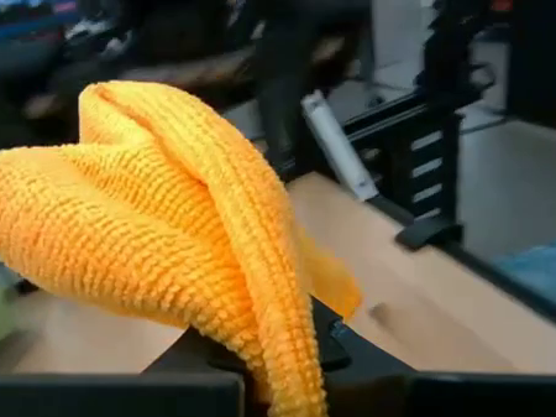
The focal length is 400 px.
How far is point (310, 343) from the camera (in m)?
0.066
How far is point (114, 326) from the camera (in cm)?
40.6
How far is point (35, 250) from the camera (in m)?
0.082
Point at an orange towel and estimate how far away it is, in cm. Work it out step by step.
Location: (137, 217)
Edge pixels: (147, 316), (255, 151)
Span in the image = sqrt((255 - 147)^2 + (316 - 151)^2) = 197 px
Physical span: about 4.0 cm
Depth = focal length * physical span / span in the image = 400 * 4.0 / 197 = 8.1 cm
